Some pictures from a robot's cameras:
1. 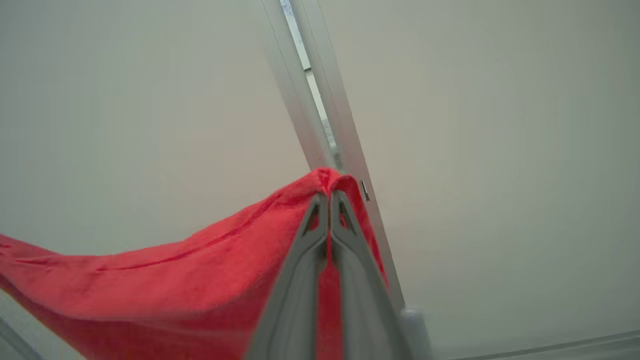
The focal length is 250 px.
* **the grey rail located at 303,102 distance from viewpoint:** 0.32 metres.
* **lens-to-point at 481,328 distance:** 0.41 metres.
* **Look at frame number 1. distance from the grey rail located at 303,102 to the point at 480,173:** 0.26 metres.
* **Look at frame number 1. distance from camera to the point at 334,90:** 0.32 metres.
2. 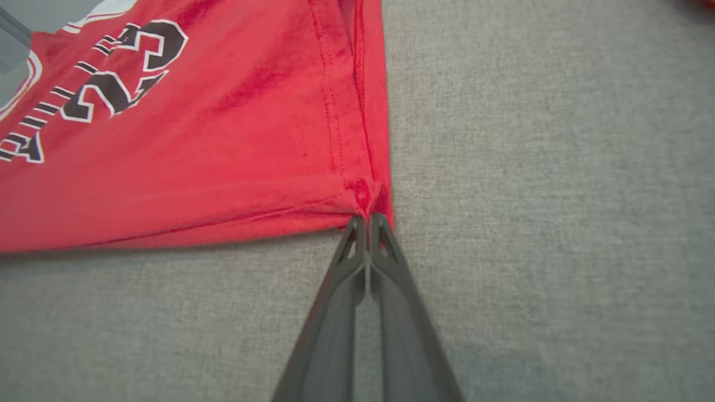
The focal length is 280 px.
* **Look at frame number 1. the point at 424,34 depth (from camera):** 0.29 metres.
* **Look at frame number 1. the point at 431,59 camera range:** 0.30 metres.
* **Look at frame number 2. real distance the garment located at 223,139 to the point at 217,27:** 0.10 metres.
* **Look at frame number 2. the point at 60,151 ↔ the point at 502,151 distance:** 0.27 metres.
